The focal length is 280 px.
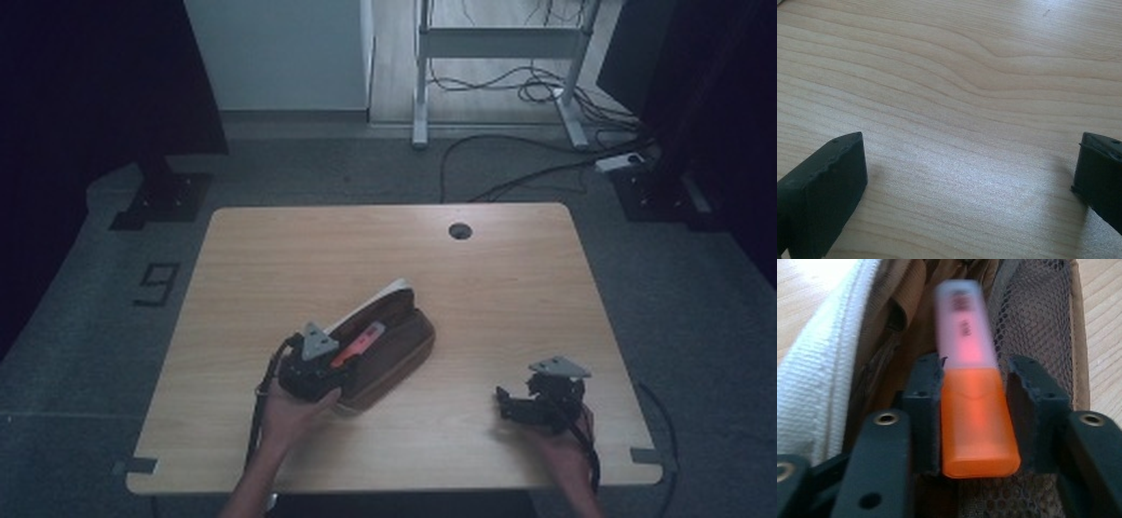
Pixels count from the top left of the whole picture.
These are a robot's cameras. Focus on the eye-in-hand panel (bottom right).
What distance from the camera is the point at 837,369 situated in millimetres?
86

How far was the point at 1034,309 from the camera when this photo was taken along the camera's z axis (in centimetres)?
15.7

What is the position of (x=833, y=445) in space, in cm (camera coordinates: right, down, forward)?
(-3.7, 1.8, 9.0)

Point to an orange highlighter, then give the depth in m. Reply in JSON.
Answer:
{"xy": [976, 420], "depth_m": 0.089}

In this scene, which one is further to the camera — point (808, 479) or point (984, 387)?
point (984, 387)

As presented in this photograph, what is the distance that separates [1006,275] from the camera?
0.167 meters

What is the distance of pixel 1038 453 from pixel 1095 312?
0.622ft

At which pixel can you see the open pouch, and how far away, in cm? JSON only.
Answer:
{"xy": [1043, 305], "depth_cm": 16.1}

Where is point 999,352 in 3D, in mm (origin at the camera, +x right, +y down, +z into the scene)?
(23, -17, 128)

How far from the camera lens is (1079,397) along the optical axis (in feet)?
0.455

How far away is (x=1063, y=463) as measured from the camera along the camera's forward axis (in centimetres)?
7.6

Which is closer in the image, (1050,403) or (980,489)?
(1050,403)

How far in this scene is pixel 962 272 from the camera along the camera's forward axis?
22.8 cm

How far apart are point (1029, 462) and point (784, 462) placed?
66 mm

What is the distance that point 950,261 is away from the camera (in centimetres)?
22.8

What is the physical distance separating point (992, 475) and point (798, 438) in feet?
0.206

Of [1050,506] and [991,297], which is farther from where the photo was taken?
[991,297]

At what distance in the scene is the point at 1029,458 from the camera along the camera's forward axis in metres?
0.084
